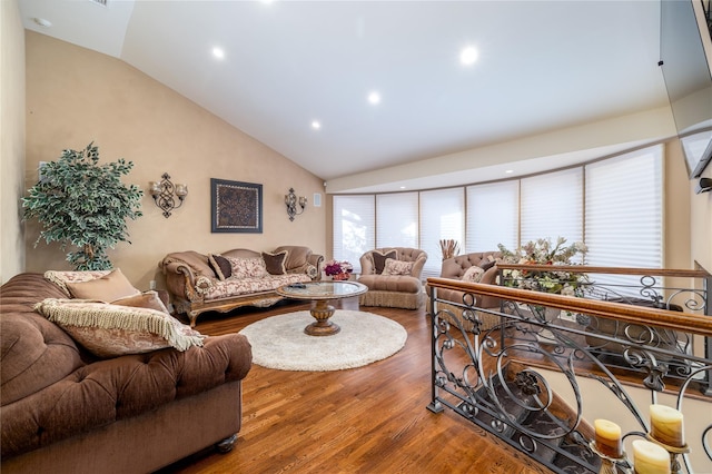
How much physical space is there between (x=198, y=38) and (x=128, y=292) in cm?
304

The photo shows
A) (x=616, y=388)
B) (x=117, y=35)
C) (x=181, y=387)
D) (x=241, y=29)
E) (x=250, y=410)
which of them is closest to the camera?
(x=616, y=388)

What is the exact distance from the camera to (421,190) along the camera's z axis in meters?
6.20

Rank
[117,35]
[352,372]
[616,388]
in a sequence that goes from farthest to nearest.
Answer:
[117,35]
[352,372]
[616,388]

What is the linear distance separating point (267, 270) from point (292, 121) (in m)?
2.71

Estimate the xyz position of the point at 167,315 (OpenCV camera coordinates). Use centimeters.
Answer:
(-96, 40, 143)

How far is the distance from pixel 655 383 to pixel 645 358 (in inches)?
3.4

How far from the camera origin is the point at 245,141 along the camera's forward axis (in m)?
5.45

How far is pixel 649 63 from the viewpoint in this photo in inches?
98.1

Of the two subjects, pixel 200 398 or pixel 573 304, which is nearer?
pixel 573 304

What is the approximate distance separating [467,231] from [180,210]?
5.22m

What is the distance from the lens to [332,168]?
6113 millimetres

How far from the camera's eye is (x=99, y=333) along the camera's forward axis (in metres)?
1.29

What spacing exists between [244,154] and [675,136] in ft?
19.8

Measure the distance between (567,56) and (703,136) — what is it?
54.0 inches

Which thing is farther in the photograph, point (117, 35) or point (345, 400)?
point (117, 35)

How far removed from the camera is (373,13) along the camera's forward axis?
261cm

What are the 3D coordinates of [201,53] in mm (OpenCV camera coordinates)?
(-2005, -2381, 3648)

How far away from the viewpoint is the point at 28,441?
1.04 meters

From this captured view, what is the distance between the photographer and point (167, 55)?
3.86 meters

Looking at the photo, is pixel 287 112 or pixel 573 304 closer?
pixel 573 304

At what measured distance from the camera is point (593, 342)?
113 inches

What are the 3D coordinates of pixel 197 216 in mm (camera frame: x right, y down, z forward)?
(-2748, -357, 4859)
